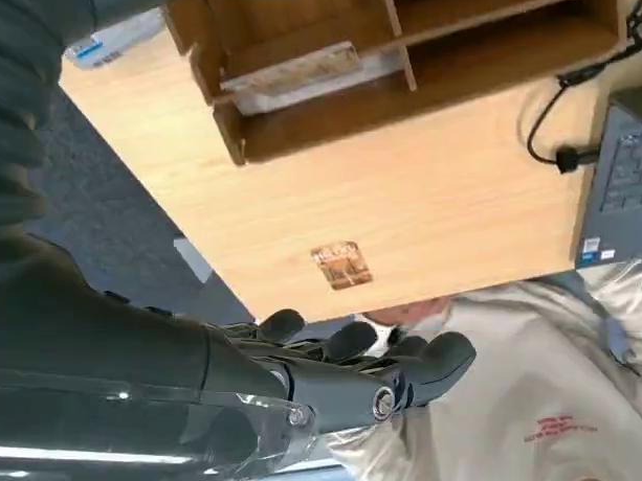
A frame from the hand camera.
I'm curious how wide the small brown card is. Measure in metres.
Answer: Approximately 0.055 m.
